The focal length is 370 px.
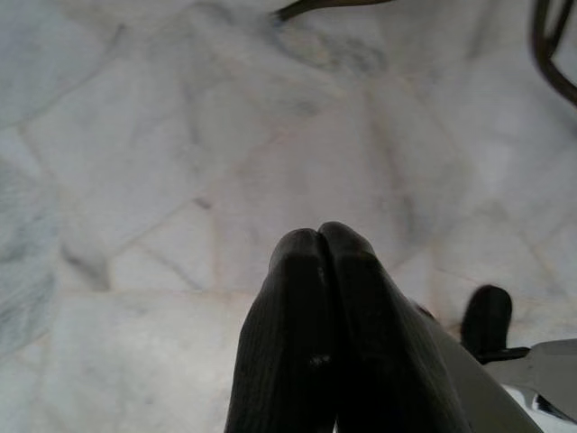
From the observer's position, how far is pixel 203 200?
651 mm

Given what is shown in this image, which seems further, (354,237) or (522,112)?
(522,112)

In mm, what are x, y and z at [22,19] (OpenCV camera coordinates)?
(-621, -453, 839)

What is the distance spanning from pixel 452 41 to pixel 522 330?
0.59m

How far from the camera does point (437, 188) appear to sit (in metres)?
0.64

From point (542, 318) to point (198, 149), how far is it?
2.153 ft

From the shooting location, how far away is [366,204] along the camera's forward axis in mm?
637

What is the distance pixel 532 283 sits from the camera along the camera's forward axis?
0.61 metres

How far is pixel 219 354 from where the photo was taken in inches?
24.50

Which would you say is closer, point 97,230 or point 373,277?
point 373,277

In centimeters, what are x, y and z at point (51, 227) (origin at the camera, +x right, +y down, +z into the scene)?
(-43.9, 2.2, 66.5)

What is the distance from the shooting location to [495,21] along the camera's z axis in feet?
2.71

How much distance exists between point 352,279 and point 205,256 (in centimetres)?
60.1

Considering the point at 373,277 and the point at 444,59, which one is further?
the point at 444,59

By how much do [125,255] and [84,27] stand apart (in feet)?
1.82

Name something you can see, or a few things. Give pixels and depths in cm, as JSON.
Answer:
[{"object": "floor", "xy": [136, 179], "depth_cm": 66.4}]

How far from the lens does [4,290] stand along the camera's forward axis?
0.66 m

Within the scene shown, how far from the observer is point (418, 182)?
641mm
